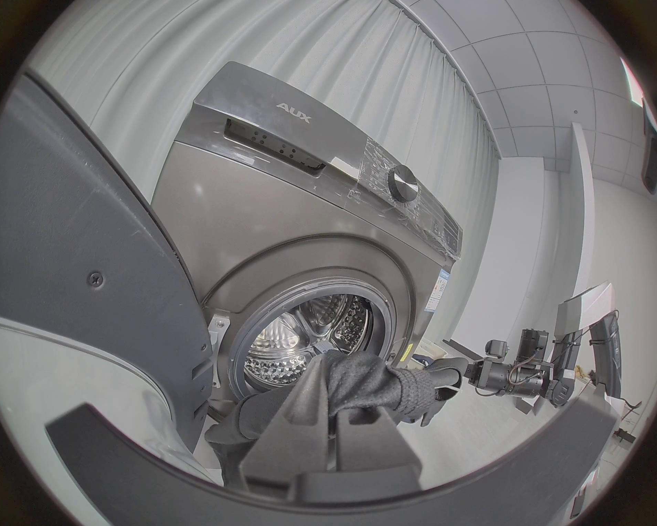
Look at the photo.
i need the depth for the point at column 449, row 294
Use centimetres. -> From the viewpoint of this photo, the point at column 449, row 294 is 162.2 cm away.
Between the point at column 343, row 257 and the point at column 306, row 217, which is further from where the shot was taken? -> Ranking the point at column 306, row 217 and the point at column 343, row 257 by depth, the farther comes out as the point at column 343, row 257.
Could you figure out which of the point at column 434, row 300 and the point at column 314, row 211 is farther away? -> Of the pair the point at column 434, row 300 and the point at column 314, row 211, the one farther out is the point at column 434, row 300.
